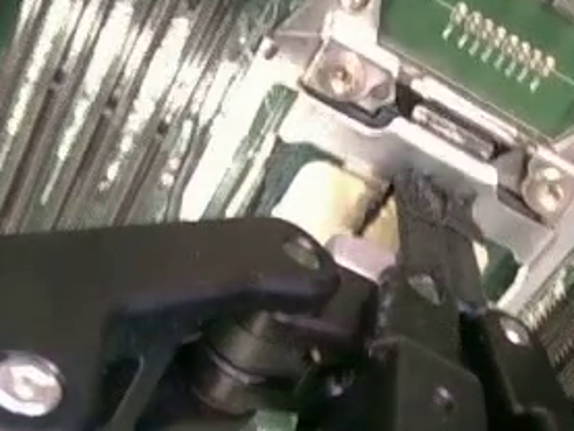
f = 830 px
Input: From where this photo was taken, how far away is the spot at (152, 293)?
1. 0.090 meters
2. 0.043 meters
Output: 1
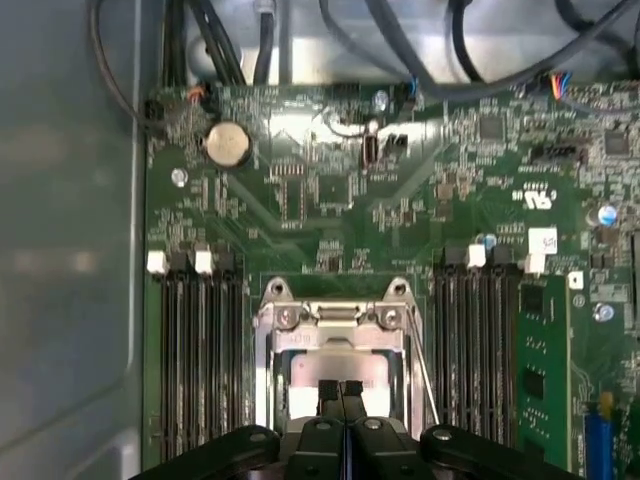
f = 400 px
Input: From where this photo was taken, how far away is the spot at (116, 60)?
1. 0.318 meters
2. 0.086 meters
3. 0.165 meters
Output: 3
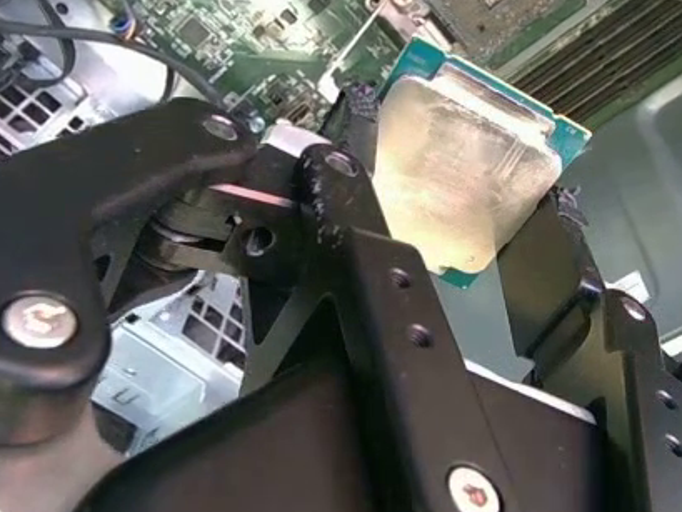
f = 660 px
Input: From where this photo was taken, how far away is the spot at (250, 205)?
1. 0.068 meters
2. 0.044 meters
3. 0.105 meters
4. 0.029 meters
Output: 3
